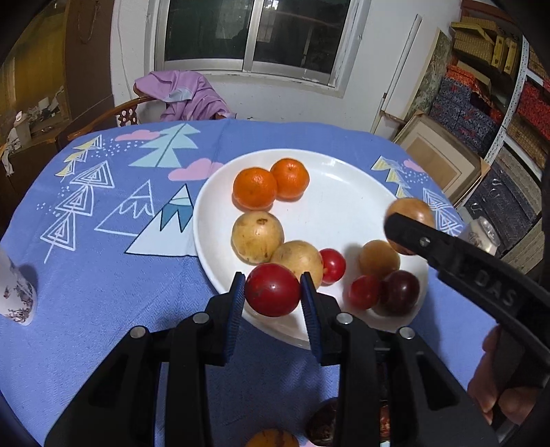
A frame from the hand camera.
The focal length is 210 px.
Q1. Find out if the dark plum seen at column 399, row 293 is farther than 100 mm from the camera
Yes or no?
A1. Yes

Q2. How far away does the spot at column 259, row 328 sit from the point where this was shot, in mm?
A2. 123 mm.

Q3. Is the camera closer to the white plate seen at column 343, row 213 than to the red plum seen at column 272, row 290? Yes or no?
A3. No

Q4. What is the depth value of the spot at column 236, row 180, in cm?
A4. I'd estimate 21.1 cm.

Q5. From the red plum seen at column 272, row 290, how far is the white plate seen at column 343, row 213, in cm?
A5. I get 18.3 cm.

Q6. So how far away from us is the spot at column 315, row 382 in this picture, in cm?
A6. 13.1 cm, roughly.

